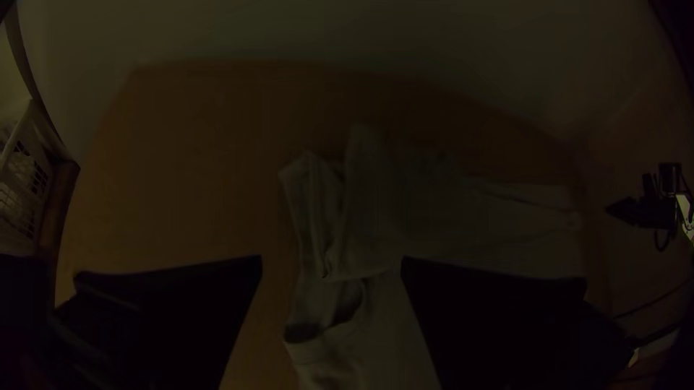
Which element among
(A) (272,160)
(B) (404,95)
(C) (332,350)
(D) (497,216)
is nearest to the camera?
(C) (332,350)

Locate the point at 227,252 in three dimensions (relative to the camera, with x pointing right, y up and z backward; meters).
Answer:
(-0.100, -0.053, -0.222)

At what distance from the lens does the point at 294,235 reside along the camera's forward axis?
0.810ft

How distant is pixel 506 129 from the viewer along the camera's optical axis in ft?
1.59

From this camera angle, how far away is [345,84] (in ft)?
1.30

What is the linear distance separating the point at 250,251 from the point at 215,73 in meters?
0.32

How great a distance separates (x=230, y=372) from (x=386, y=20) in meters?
0.51

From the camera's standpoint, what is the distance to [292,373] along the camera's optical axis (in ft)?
0.58

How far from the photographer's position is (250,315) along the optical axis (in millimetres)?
197

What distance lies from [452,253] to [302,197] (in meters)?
0.19

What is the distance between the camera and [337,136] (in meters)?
0.33

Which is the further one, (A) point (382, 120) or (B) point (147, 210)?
(A) point (382, 120)

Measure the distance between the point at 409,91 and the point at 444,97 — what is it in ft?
0.31

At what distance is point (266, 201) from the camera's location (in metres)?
0.26

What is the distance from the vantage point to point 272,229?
0.24 metres

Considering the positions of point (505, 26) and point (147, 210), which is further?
point (505, 26)

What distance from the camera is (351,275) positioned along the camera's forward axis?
8.55 inches

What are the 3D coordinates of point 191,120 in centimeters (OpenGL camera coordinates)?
(-19.1, 10.7, -29.4)

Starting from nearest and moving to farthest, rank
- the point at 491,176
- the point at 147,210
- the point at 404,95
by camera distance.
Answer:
the point at 147,210 → the point at 491,176 → the point at 404,95

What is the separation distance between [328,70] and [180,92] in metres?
0.26

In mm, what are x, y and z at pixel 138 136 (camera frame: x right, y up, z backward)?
(-265, 84, -261)

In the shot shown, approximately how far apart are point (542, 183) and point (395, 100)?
0.40m
